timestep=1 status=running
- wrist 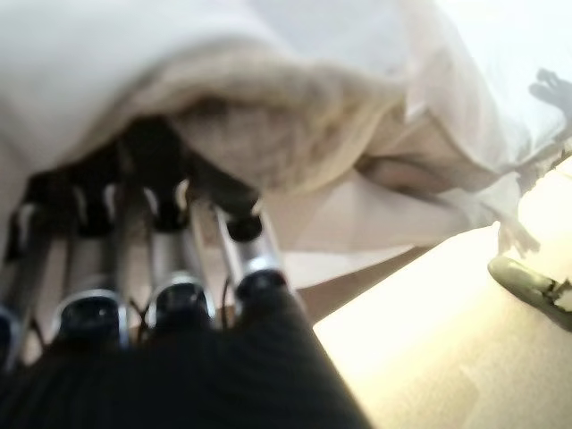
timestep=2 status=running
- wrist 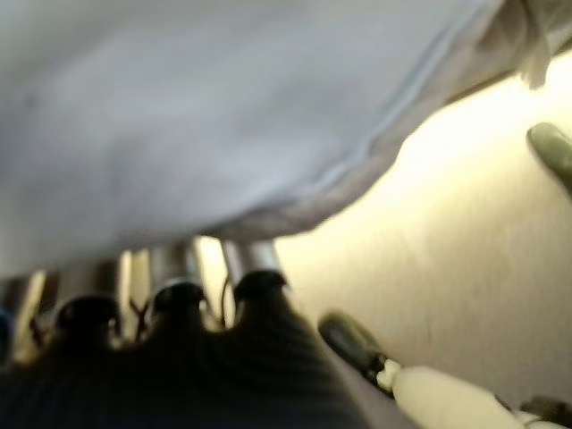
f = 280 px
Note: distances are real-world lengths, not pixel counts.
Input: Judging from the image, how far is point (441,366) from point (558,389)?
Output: 15.8 centimetres
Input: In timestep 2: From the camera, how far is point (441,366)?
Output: 49.5 centimetres
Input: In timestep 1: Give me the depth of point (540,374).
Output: 52.1 centimetres
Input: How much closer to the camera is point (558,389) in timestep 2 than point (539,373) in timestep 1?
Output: 8.9 centimetres
